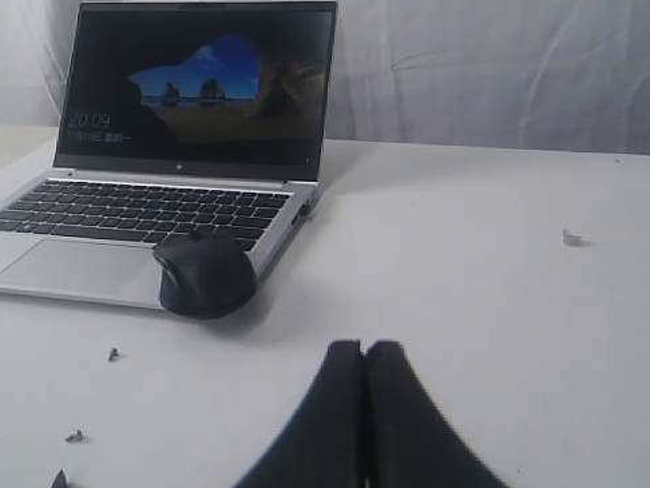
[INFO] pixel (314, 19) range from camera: 678 mm
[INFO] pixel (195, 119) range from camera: 700 mm
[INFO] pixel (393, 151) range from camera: 756 mm
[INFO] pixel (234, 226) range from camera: 593 mm
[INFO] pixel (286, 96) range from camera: 676 mm
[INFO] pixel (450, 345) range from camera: 449 mm
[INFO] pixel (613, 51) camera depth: 730 mm
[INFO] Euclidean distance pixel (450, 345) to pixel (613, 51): 469 mm
